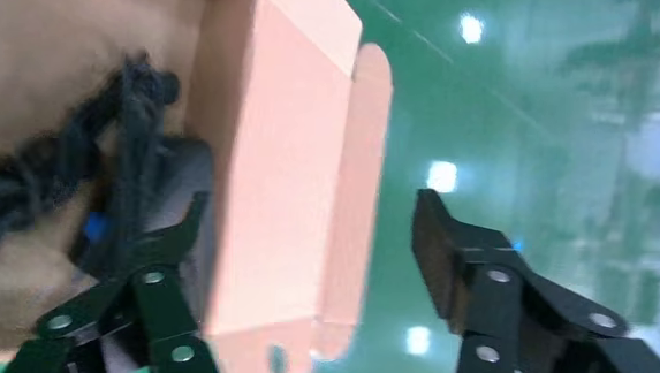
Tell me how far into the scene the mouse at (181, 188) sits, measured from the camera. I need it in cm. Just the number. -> 32.1
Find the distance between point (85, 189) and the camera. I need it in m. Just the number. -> 0.286
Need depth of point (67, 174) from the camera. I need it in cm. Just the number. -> 27.2
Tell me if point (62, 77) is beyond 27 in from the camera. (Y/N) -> N
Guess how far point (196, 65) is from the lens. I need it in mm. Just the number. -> 343
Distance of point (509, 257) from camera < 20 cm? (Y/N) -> Y
